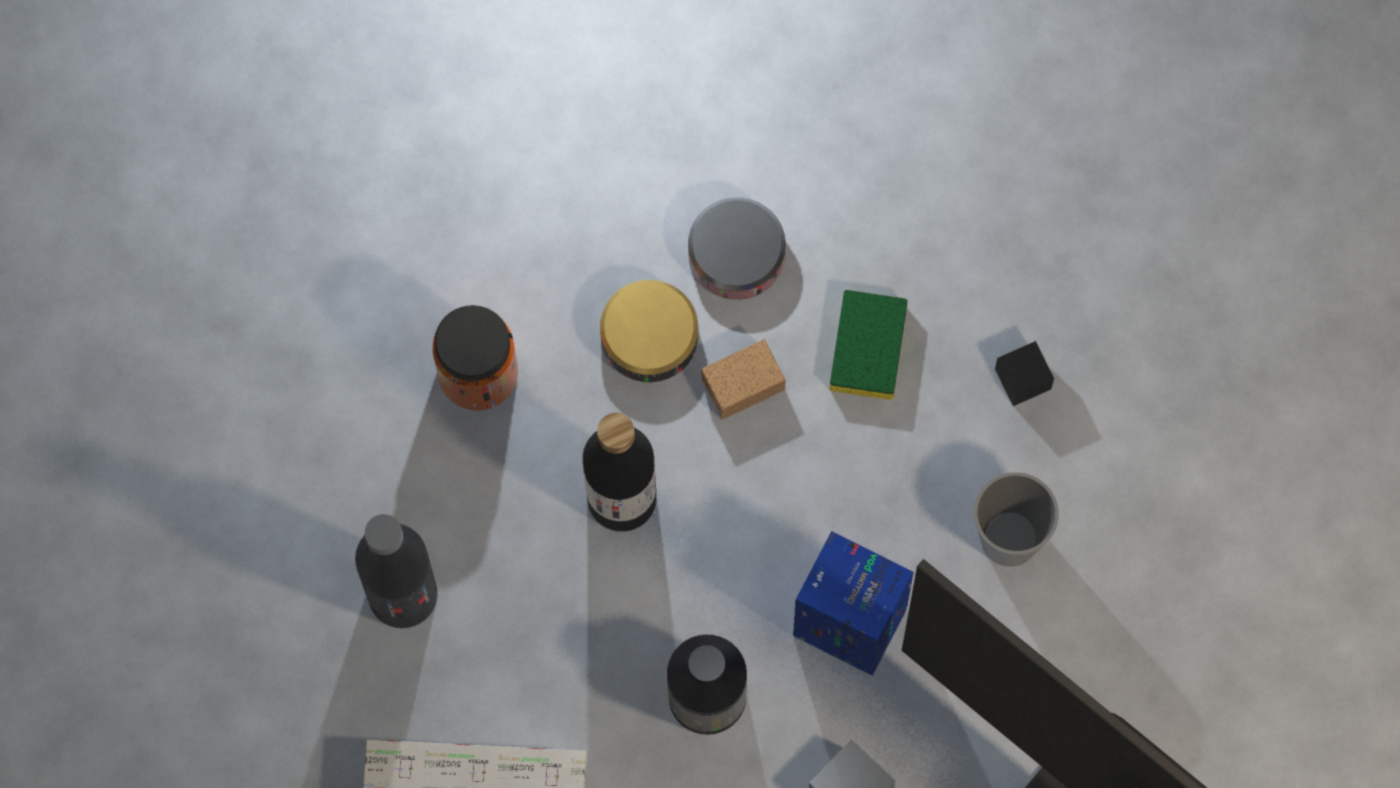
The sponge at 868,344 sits 3.93 m from the camera.
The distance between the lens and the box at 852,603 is 3.75 m.
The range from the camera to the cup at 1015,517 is 3.91 m.
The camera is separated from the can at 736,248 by 3.94 m.
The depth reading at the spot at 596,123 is 4.01 m.
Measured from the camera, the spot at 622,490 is 3.78 m away.
